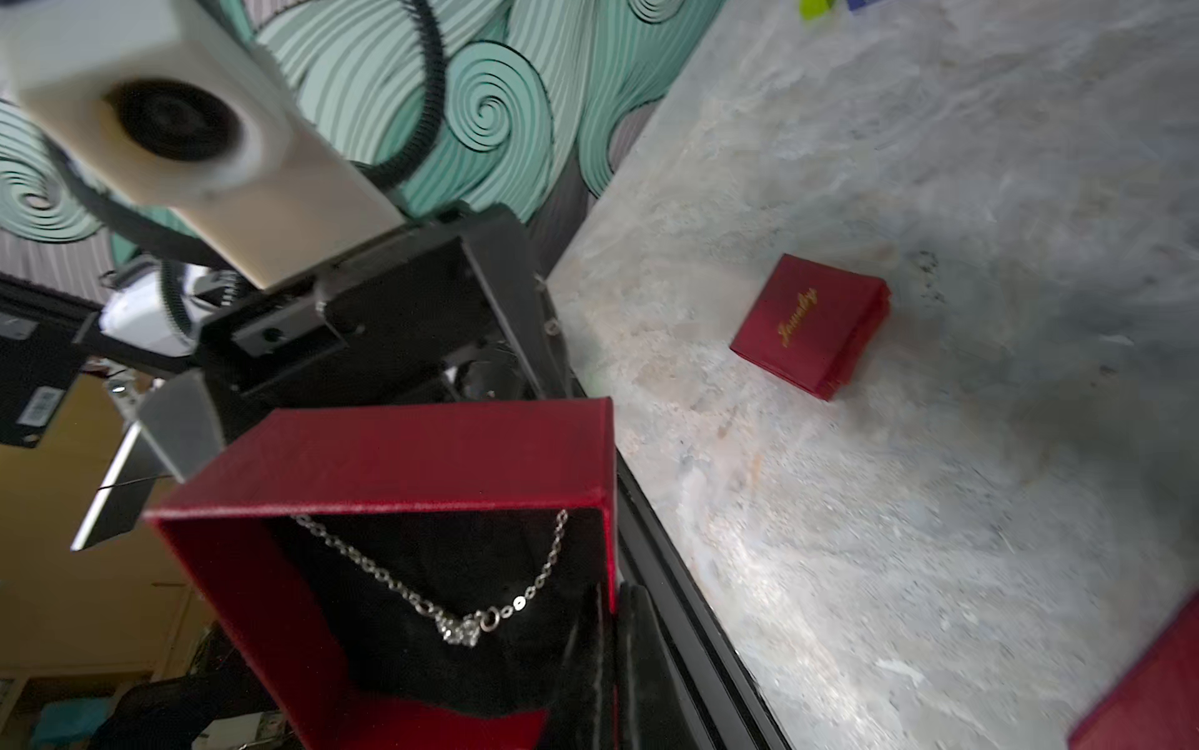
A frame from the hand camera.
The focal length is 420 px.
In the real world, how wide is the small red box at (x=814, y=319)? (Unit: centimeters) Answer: 8.4 cm
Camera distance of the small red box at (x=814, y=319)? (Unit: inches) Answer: 12.1 in
